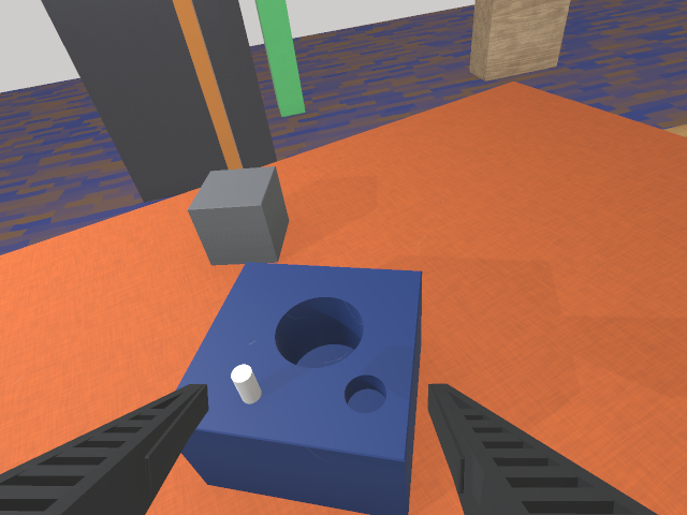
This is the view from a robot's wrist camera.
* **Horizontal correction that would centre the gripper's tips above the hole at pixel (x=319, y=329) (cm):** 4.8
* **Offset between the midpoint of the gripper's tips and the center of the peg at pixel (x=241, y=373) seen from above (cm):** 3.6
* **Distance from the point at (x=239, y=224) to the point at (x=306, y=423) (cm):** 16.1
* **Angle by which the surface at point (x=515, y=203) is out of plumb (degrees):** 90
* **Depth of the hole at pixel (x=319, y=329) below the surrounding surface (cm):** 3.4
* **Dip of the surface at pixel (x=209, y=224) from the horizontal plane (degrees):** 90
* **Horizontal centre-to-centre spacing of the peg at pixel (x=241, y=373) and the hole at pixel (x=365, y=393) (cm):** 4.1
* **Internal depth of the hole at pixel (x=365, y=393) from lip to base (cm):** 0.9
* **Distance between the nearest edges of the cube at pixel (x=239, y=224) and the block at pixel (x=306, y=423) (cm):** 6.0
